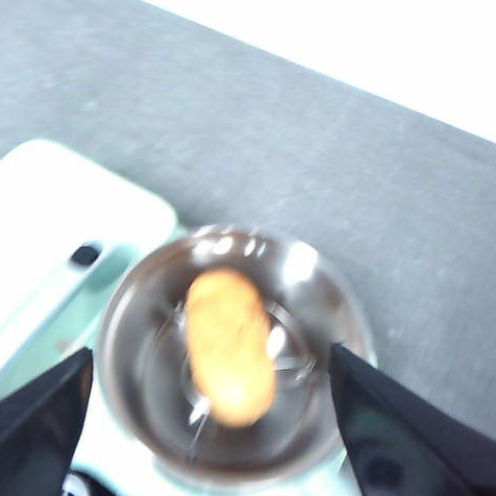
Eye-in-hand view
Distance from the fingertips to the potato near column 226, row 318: 15.4 cm.
